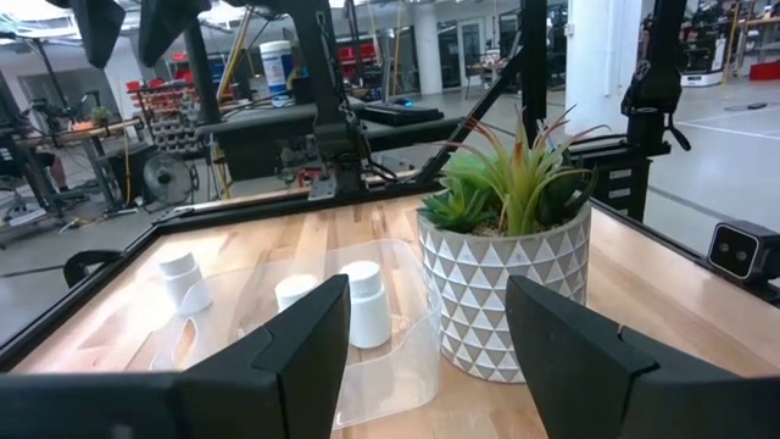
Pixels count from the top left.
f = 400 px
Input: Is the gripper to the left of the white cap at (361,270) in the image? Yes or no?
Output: No.
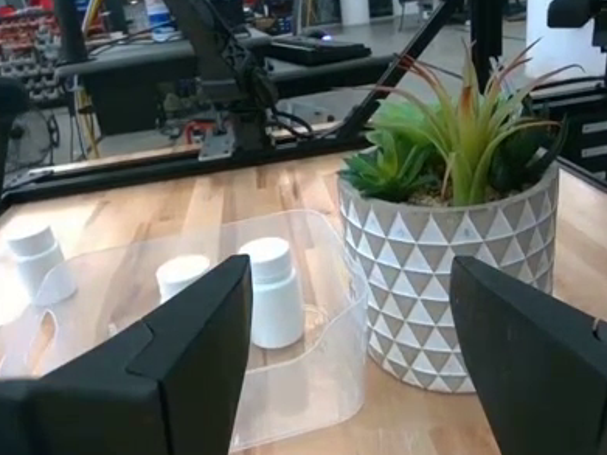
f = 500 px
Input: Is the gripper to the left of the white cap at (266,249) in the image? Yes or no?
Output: No.
